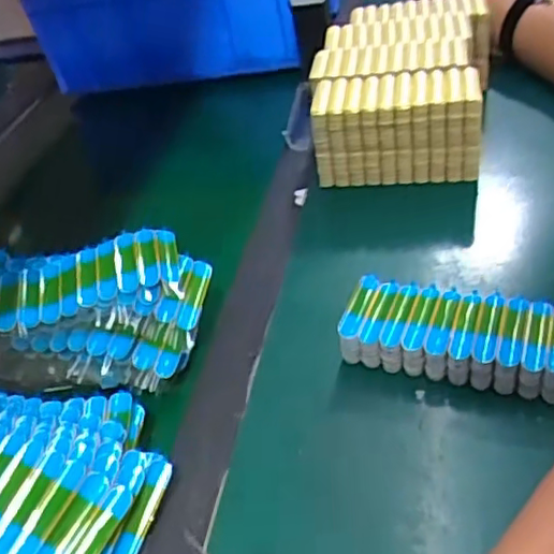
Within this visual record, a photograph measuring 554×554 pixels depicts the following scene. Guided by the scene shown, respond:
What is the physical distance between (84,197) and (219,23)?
1.237ft

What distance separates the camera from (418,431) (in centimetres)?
43.1

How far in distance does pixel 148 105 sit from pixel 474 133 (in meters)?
0.567

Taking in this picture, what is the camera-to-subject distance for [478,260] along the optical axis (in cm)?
56.2

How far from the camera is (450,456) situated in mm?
409

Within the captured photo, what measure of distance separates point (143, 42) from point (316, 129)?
43.2 centimetres

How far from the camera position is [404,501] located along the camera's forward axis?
39.2 centimetres

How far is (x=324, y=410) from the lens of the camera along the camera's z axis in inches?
18.23

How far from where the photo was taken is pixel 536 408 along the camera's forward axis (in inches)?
16.78

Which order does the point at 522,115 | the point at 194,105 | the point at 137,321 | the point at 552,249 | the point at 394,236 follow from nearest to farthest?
1. the point at 137,321
2. the point at 552,249
3. the point at 394,236
4. the point at 522,115
5. the point at 194,105

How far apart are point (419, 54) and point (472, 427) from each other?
419mm

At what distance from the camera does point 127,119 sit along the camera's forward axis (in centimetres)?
104.9

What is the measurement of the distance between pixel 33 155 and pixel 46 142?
28mm

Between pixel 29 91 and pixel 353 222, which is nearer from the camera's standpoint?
pixel 353 222

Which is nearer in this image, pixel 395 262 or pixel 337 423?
pixel 337 423

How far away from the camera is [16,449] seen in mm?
398

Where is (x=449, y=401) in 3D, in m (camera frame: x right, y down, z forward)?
(0.118, 0.085, 0.448)

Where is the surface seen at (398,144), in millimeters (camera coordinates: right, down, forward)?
(117, -127, 640)

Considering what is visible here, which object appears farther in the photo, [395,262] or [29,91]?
[29,91]

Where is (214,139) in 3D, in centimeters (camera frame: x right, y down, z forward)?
(-10.0, -22.0, 108.4)

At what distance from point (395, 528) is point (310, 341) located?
0.169 m

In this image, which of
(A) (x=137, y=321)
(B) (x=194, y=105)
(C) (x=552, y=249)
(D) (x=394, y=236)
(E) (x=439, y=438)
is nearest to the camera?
(E) (x=439, y=438)

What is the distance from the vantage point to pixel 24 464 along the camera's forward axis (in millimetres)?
391
